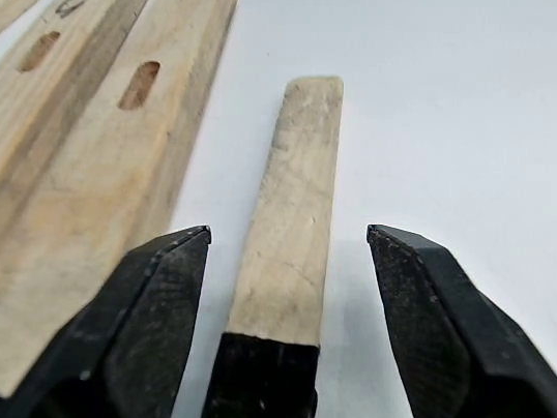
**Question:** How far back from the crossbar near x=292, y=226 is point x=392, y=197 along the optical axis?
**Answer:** I'd say 0.021 m.

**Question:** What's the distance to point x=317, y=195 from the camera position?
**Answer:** Roughly 0.111 m.

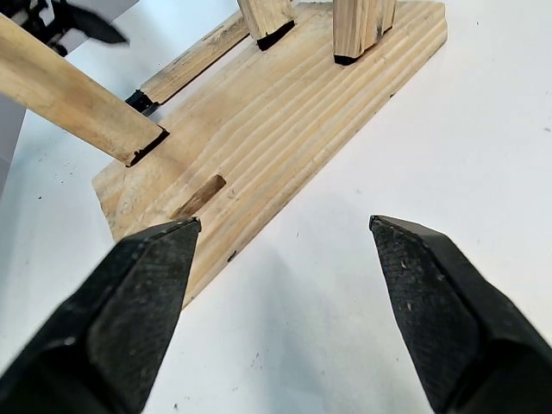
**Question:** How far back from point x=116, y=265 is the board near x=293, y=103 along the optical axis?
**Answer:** I'd say 0.107 m.

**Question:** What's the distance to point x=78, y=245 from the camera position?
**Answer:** Roughly 0.214 m.

